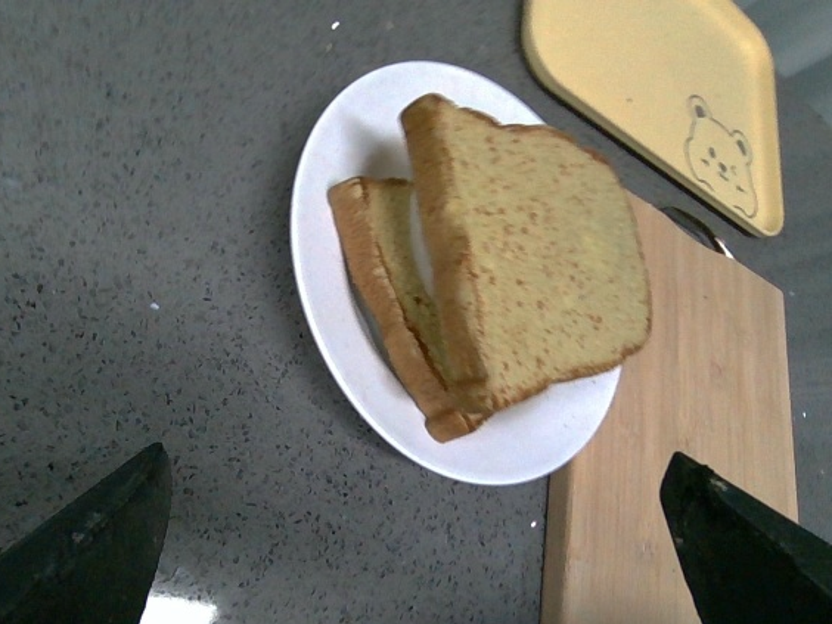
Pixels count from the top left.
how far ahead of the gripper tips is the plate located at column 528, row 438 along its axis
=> It's 14.2 centimeters.
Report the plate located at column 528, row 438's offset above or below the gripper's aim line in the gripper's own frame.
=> The gripper should go 10.2 centimeters down.
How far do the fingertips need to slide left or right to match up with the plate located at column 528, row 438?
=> Something like 6.9 centimeters to the right.
